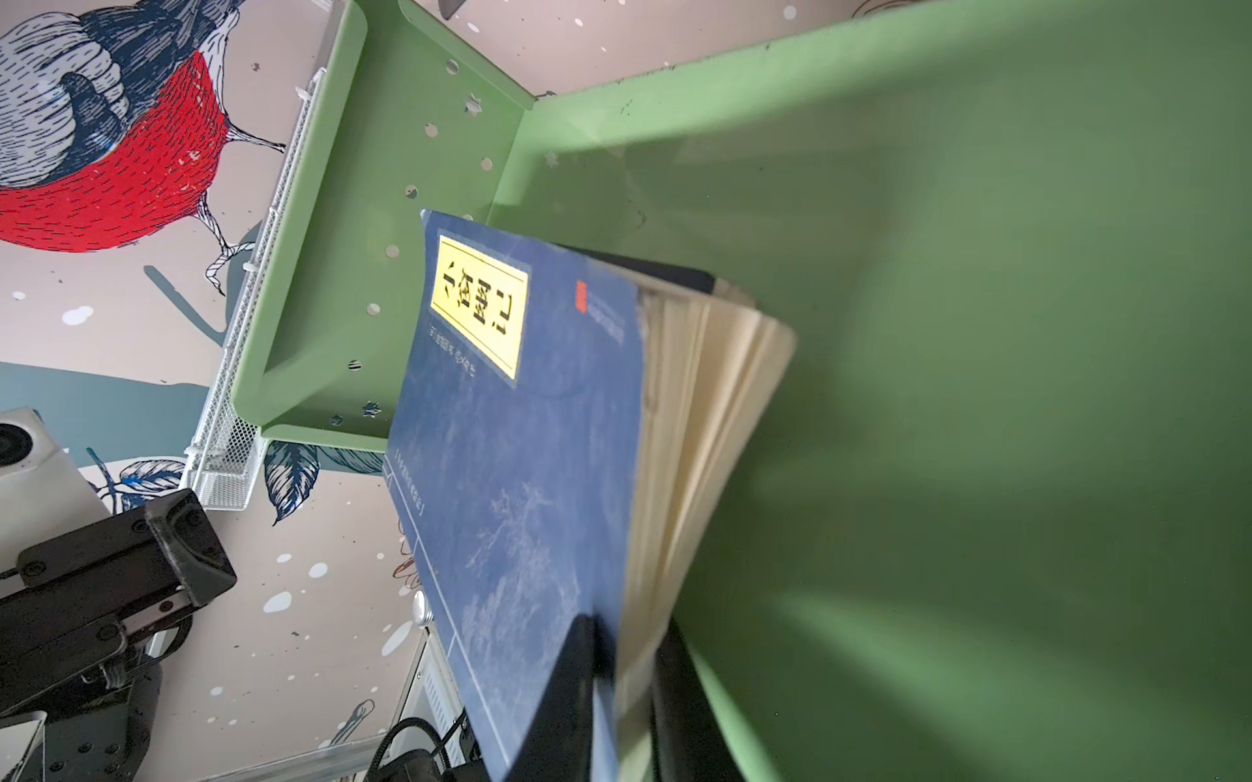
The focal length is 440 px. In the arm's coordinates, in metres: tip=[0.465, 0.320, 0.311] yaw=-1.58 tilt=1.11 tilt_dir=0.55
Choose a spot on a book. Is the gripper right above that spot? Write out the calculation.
Book: at (593, 376)
Going straight down, the gripper lands at: (679, 628)
Error right in the image: about 0.006 m, after correcting for the viewing angle (in raw pixels, the point is left of the landing spot)
Error up in the image: about 0.051 m
Image right, in the arm's axes = (cos(yaw), sin(yaw)) = (cos(-1.58), sin(-1.58)) = (-0.009, -1.000)
Image up, in the arm's axes = (-sin(yaw), cos(yaw)) = (1.000, -0.009)
Move = error right * image right + error up * image up = 0.006 * (-0.009, -1.000) + 0.051 * (1.000, -0.009) = (0.051, -0.006) m
Target = tip + move = (0.465, 0.320) + (0.051, -0.006) = (0.516, 0.314) m
Length of the move = sqrt(0.051^2 + (-0.006)^2) = 0.051 m
Lined up (within 0.02 m)? 0.051 >= 0.02, so no
